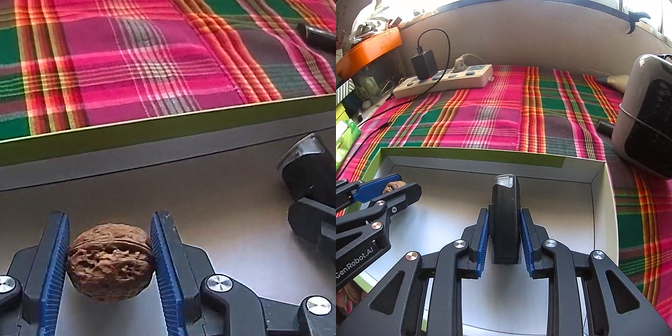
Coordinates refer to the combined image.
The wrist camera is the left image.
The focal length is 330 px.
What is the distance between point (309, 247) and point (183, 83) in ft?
0.386

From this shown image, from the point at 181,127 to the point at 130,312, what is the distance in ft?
0.258

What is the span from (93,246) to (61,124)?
0.077m

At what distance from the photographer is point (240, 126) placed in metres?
0.157

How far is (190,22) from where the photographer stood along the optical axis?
0.236 metres

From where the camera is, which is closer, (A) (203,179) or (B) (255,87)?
(A) (203,179)

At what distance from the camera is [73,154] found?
0.424 feet

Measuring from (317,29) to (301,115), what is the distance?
0.486 feet

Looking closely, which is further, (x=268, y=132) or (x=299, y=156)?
(x=268, y=132)

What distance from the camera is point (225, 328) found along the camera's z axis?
7.0 cm

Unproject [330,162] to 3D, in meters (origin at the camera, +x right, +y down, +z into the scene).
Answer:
(0.080, -0.001, 0.149)

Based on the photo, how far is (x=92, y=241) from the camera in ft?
0.361

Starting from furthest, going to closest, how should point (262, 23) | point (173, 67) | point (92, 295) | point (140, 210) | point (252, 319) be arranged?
point (262, 23), point (173, 67), point (140, 210), point (92, 295), point (252, 319)

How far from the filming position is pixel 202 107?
0.189 metres

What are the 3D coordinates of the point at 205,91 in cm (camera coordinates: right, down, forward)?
(2.4, -4.5, 19.7)

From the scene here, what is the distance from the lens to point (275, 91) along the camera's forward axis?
0.214 meters

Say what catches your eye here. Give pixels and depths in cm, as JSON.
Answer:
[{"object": "small dark cylinder", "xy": [319, 37], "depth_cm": 26.2}, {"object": "walnut", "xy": [110, 263], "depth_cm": 10.5}]

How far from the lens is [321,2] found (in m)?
0.336
